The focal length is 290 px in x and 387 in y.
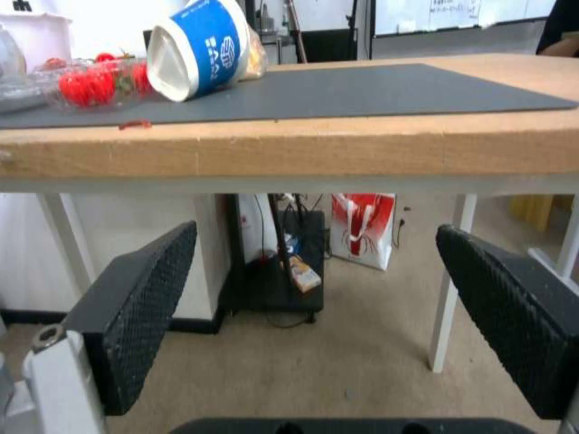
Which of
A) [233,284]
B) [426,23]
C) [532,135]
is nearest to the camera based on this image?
[532,135]

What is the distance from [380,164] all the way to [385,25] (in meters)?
2.432

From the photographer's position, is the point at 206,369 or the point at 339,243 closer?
the point at 206,369

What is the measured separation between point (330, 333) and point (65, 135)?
98.7 centimetres

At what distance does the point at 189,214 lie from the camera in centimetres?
95.3

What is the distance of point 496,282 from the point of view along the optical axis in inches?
3.44

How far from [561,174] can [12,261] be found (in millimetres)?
1509

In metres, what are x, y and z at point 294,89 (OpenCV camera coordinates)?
(0.004, -0.101, 0.301)

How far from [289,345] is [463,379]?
0.555 metres

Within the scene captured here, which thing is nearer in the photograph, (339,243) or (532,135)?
(532,135)

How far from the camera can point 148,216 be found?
3.153 feet

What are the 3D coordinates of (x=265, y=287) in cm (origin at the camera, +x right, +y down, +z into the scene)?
(-9.8, 20.3, 115.9)

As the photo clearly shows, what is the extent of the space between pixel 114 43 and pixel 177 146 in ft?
2.619

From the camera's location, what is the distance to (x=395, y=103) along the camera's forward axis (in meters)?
0.203

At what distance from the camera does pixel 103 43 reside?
79.5 cm

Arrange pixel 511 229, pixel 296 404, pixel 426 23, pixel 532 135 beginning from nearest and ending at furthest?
pixel 532 135 < pixel 296 404 < pixel 511 229 < pixel 426 23

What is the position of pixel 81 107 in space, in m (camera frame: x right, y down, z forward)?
(-0.199, -0.081, 0.277)

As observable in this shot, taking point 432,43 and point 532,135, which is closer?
point 532,135

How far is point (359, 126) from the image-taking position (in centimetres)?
16.8

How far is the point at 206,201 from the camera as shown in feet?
3.345

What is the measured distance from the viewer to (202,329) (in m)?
1.091

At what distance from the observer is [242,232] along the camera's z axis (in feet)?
3.777

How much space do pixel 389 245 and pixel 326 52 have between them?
1.631 meters
